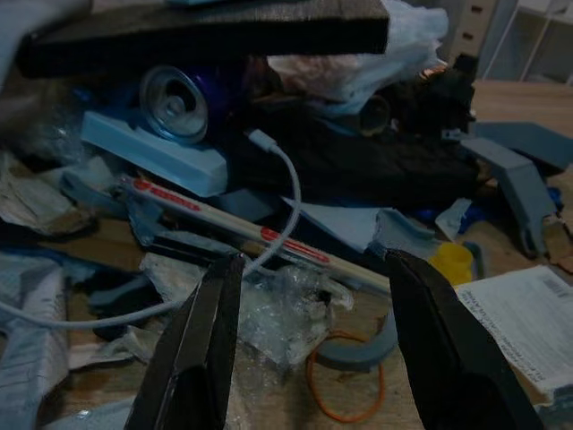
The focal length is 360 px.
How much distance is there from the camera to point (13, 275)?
204mm

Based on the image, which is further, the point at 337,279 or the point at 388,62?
the point at 388,62

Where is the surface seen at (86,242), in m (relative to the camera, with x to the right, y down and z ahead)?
(-0.125, 0.020, 0.226)

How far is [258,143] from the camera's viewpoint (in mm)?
240

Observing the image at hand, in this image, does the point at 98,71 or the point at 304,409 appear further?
the point at 98,71

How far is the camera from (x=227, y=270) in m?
0.095

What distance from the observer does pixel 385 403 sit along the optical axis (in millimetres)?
177

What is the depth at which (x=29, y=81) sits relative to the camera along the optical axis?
0.250 meters

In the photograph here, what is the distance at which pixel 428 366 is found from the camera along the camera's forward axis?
3.11 inches

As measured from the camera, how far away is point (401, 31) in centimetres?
31.8

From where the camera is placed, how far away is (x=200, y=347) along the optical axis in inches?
2.75

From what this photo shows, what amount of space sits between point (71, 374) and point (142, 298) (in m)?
0.048

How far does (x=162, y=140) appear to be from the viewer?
25.3 cm

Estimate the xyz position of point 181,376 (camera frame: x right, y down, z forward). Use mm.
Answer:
(-19, 29, 64)

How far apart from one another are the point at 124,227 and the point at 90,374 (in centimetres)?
9.2

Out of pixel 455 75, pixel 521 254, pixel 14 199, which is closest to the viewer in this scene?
pixel 14 199

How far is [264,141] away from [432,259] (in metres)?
0.136

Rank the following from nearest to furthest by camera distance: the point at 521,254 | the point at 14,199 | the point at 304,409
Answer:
the point at 304,409
the point at 14,199
the point at 521,254

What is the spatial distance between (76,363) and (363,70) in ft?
0.974

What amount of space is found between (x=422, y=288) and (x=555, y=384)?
0.140m

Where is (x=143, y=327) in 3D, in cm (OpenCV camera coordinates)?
(-7.5, 6.1, 19.0)

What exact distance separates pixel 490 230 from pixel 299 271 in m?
0.183
